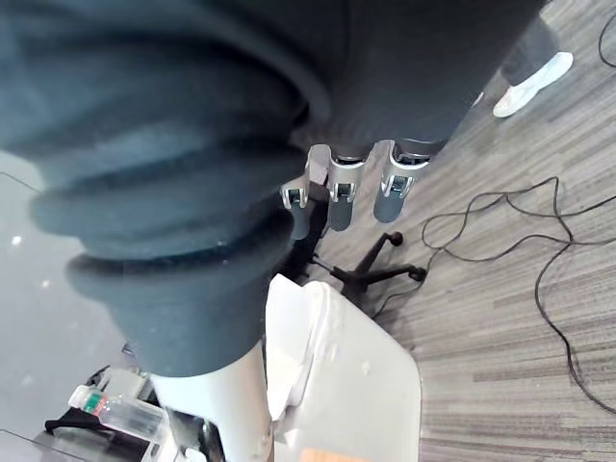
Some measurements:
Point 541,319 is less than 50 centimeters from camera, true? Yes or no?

no

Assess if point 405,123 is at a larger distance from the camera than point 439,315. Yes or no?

no

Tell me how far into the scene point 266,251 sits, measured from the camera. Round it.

about 6 centimeters

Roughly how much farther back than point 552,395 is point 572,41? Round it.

about 37 centimeters

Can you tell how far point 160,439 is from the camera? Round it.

about 54 centimeters

